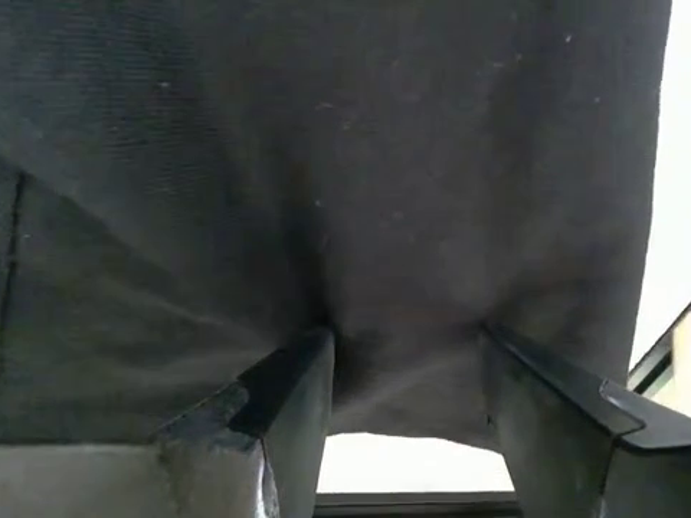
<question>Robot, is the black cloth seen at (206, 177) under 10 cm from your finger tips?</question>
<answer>Yes</answer>
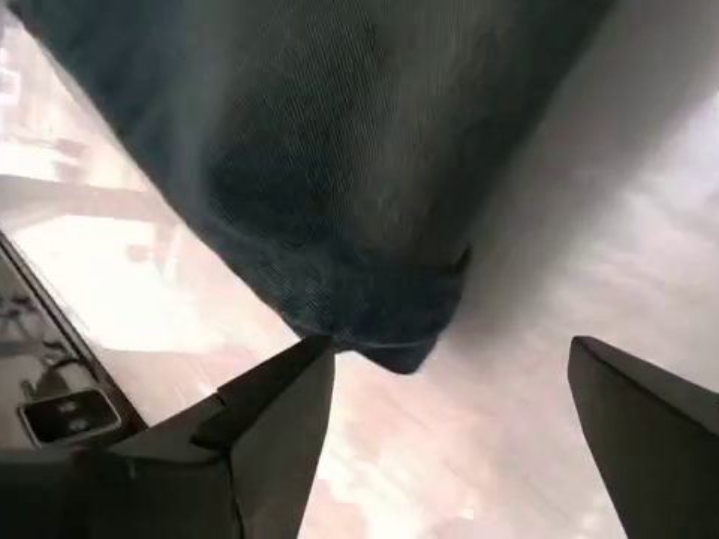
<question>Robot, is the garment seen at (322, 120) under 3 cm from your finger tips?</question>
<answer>No</answer>
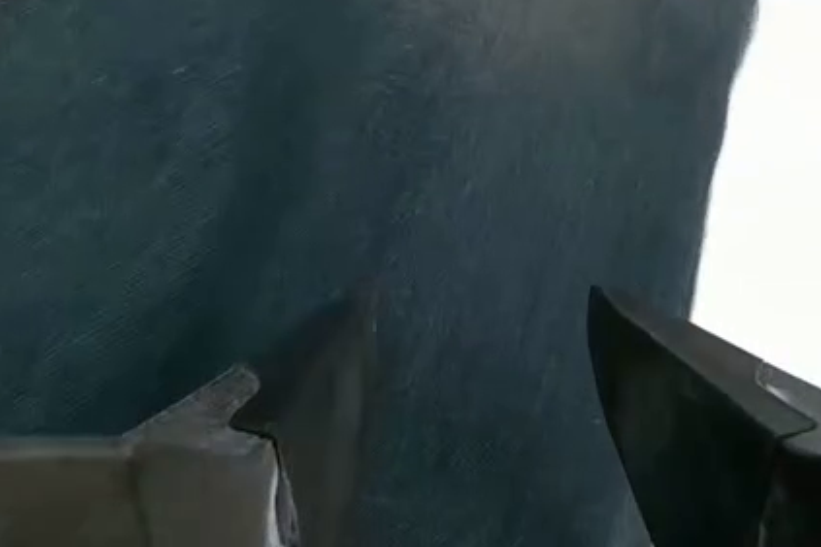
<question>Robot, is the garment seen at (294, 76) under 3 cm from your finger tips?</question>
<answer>No</answer>
